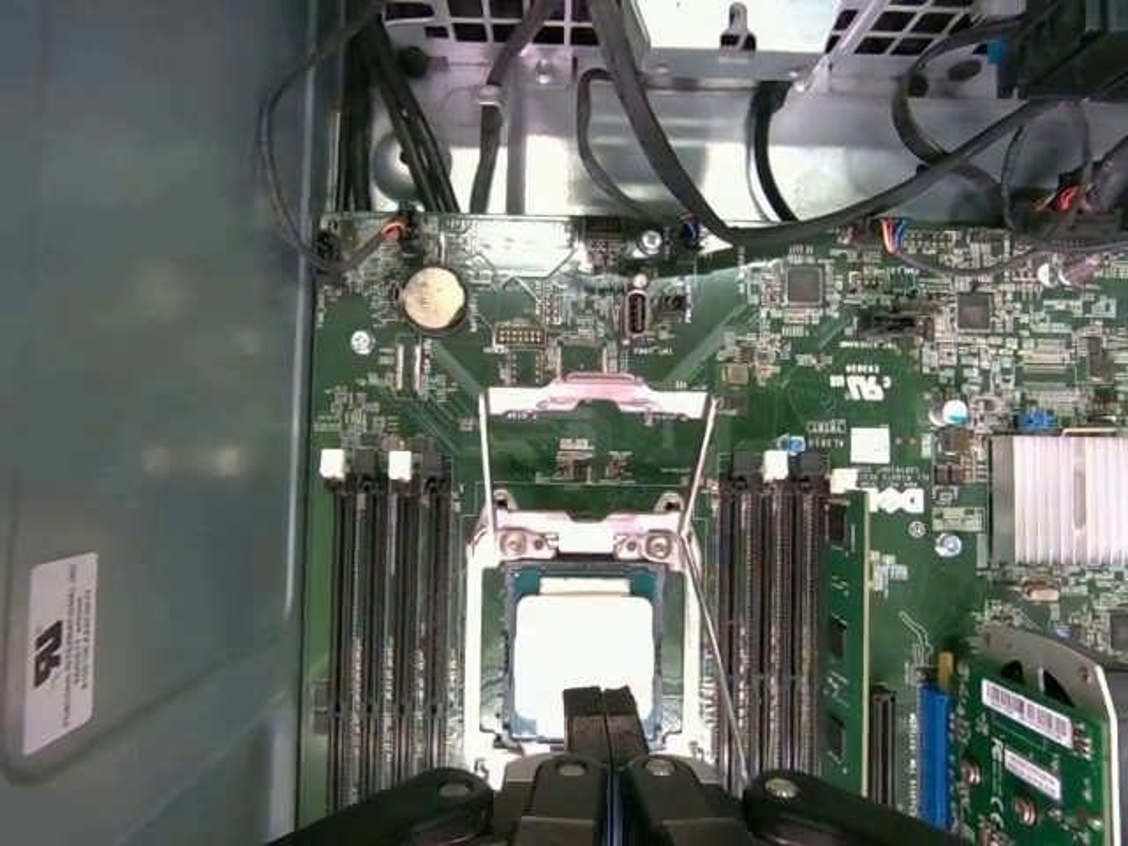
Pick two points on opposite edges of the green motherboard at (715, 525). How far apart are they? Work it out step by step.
Actual size ≈ 22.9 cm
Opposite edges: (309, 517), (1021, 532)
Size in the image = sqrt((1021 - 309)^2 + (532 - 517)^2) = 712 px
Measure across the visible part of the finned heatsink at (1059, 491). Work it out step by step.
Actual size ≈ 4.1 cm
Opposite edges: (1059, 437), (1059, 564)
Size in the image = 564 - 437 = 127 px
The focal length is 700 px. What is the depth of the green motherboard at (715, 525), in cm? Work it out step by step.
Depth = focal length * actual size / size in the image = 700 * 22.9 / 712 = 22.5 cm
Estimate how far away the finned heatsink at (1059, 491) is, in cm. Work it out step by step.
Depth = focal length * actual size / size in the image = 700 * 4.1 / 127 = 22.6 cm
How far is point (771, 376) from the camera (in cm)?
23.2
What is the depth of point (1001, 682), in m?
0.19
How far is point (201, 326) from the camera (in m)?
0.16
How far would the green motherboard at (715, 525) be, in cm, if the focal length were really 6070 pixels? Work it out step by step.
Depth = focal length * actual size / size in the image = 6070 * 22.9 / 712 = 195.2 cm
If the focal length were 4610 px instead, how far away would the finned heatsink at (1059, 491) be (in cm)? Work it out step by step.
Depth = focal length * actual size / size in the image = 4610 * 4.1 / 127 = 148.8 cm
